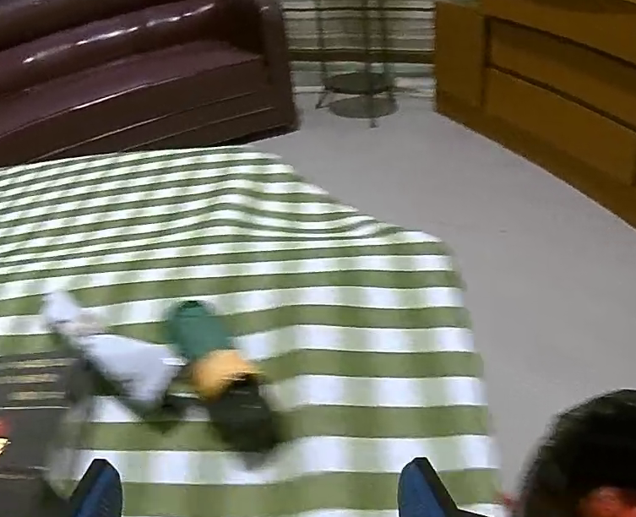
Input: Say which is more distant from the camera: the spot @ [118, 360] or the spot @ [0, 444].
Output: The spot @ [118, 360].
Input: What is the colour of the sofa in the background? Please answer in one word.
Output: Maroon
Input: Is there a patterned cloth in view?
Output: Yes, there is.
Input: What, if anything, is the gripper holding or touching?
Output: The gripper does not appear to be holding anything.
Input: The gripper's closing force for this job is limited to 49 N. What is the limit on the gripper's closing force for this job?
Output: The closing force is limited to 49 N.
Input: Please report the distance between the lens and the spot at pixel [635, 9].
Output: 1073 mm.
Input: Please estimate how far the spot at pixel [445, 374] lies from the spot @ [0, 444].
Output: 176 mm.
